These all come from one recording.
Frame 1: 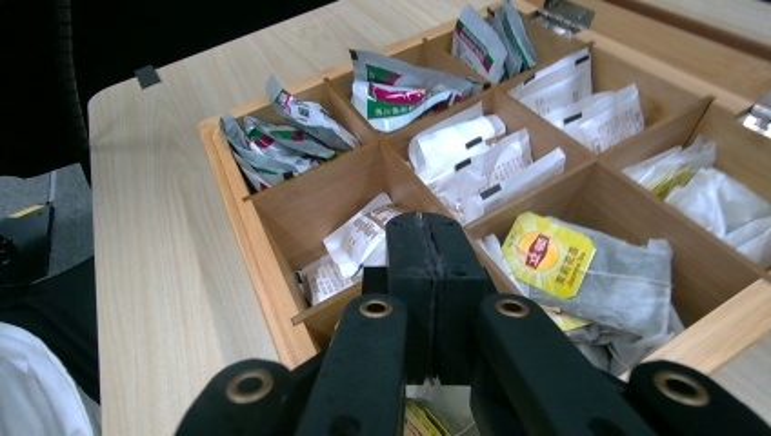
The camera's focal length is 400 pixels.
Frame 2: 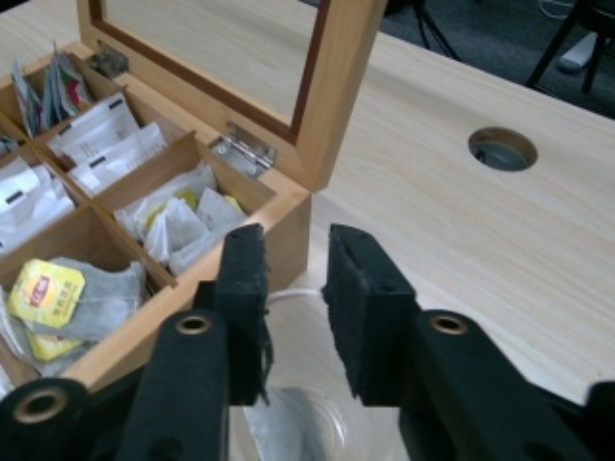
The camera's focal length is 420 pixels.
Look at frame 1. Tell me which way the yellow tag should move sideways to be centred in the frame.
left
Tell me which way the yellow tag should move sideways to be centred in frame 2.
right
